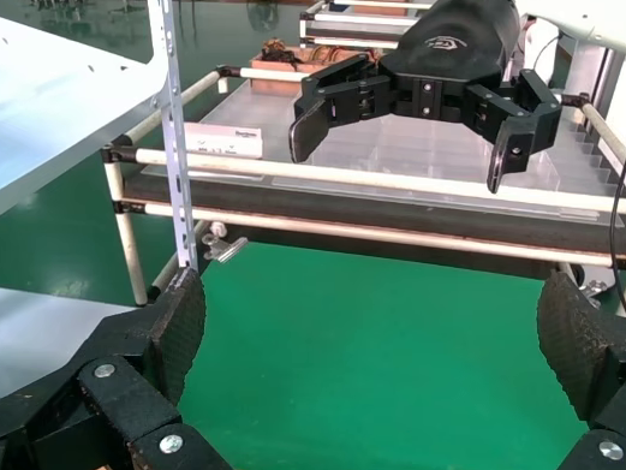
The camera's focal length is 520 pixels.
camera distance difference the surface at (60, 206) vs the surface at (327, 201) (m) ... 1.570
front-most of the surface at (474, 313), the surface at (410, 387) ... surface at (410, 387)
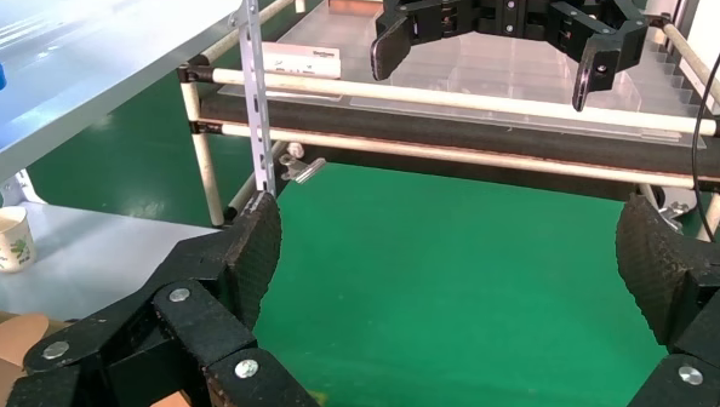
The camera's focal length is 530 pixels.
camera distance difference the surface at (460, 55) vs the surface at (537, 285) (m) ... 0.571
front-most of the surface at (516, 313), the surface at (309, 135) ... surface at (516, 313)
